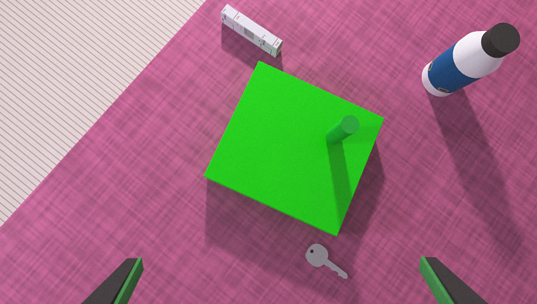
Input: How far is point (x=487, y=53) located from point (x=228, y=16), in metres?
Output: 0.275 m.
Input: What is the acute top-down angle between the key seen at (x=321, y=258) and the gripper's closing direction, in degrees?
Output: 37 degrees.
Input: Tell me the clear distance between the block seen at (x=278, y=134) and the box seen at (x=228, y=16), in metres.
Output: 0.027 m.
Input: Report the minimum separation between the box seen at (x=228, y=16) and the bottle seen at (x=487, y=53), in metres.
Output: 0.180 m.
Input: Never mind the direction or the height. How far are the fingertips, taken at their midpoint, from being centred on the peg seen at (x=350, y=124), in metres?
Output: 0.125 m.
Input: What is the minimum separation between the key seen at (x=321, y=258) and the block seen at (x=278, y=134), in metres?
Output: 0.015 m.
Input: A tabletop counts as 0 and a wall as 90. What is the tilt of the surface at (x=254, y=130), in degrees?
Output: 0 degrees.
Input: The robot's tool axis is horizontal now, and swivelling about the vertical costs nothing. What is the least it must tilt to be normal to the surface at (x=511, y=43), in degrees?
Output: 90 degrees.
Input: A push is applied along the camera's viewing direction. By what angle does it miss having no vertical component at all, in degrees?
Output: 81 degrees.
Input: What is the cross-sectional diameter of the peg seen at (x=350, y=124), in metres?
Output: 0.017 m.
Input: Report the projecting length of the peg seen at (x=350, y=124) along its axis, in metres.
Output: 0.062 m.
